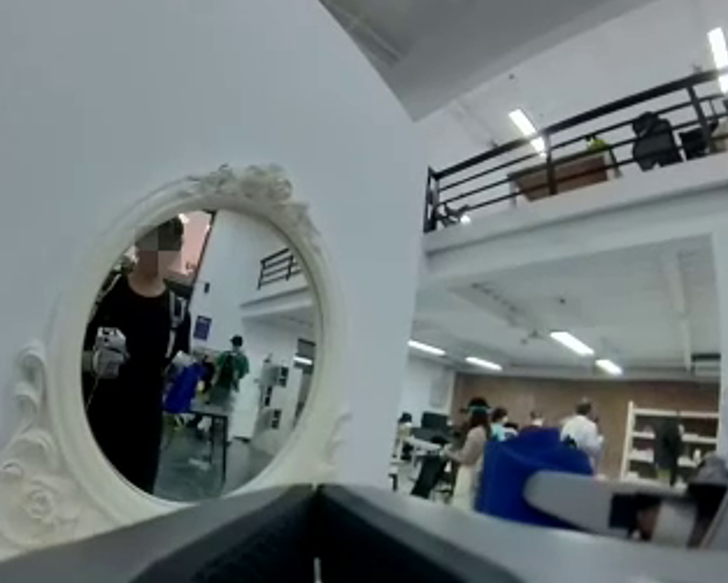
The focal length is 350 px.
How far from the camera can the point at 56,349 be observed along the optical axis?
1.284 feet

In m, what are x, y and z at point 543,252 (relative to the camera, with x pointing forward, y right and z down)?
(2.674, 1.407, -0.315)

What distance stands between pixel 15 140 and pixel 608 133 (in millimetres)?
3988

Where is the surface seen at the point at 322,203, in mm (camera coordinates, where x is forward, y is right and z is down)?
(795, -93, -205)

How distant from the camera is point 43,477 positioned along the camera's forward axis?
34.9cm

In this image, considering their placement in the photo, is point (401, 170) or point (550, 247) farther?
point (550, 247)

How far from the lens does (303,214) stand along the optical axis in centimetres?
69.2

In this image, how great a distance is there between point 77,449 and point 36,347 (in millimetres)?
172

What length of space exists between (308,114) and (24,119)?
0.606m

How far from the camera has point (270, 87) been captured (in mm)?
741

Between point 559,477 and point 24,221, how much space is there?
2.344ft

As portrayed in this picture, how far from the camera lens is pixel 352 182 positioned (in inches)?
34.40

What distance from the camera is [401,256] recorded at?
0.966 m

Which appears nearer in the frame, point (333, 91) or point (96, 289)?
point (96, 289)

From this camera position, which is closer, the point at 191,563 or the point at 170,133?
the point at 191,563

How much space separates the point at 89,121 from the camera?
471 mm

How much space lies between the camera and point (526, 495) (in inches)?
8.04
